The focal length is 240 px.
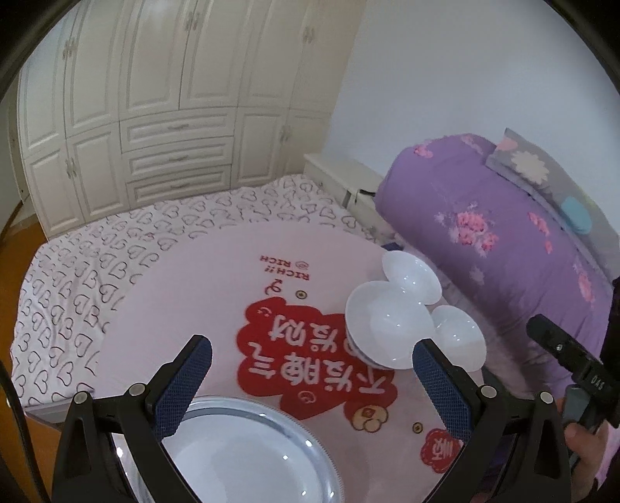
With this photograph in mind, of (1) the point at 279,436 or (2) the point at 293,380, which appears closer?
(1) the point at 279,436

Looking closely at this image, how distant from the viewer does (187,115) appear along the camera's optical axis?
1212 millimetres

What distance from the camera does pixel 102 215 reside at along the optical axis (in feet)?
4.258

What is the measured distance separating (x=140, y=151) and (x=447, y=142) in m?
1.640

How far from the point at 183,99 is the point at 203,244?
1311 mm

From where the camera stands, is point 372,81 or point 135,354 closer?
point 135,354

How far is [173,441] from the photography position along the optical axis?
0.617ft

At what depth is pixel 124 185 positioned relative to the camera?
1276 millimetres

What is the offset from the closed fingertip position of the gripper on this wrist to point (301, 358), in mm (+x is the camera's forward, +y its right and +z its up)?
(194, -6, -92)

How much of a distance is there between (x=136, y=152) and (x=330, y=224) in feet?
4.315

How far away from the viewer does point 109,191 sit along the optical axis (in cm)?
122.5

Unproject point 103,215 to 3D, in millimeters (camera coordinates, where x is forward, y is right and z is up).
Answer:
(1304, -1454, 363)

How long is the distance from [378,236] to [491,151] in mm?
768

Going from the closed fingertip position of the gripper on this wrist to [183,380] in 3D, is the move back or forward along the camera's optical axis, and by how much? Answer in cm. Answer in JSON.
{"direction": "back", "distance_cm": 5.5}

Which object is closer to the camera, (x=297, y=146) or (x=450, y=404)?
(x=450, y=404)

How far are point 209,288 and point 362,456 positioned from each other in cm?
33.2

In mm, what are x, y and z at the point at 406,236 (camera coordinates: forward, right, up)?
(643, 278, 80)

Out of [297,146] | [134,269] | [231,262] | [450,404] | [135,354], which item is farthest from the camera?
[297,146]

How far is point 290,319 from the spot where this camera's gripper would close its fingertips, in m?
0.239

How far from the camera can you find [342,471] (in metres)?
0.220

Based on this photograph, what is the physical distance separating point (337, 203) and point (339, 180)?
5.57 inches

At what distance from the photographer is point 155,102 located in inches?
40.32

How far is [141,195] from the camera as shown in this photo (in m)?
1.404

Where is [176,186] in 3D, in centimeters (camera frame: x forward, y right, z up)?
(152.1, -91.4, 56.5)

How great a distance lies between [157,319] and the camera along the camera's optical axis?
31.5 centimetres

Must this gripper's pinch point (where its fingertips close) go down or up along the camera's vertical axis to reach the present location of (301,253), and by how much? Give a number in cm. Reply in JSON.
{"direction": "up", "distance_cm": 5.8}

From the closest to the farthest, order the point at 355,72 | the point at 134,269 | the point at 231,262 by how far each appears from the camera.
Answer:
the point at 231,262, the point at 134,269, the point at 355,72
